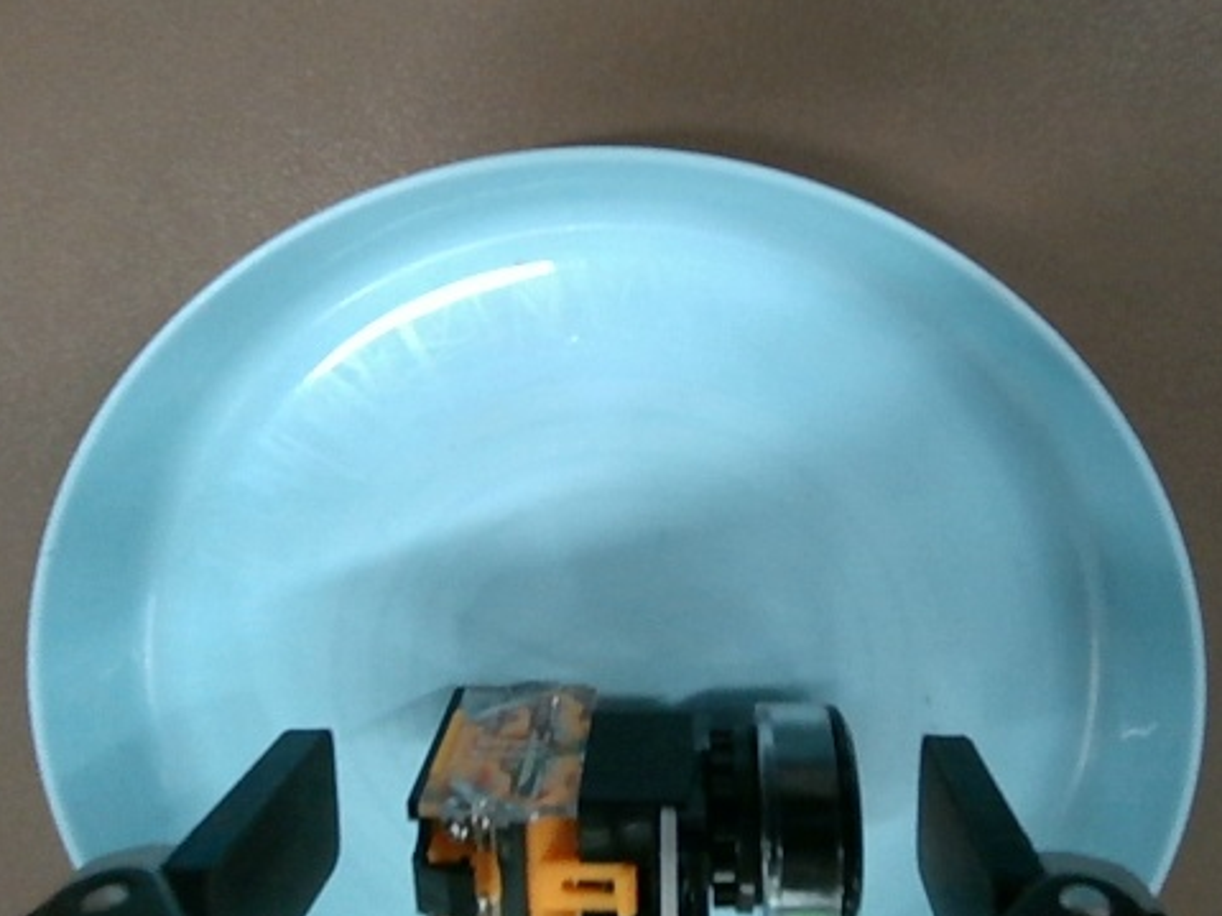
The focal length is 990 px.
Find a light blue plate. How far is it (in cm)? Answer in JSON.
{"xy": [611, 417], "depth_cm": 15.7}
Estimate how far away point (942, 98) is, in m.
0.150
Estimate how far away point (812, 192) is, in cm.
13.4
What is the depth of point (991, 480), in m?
0.156
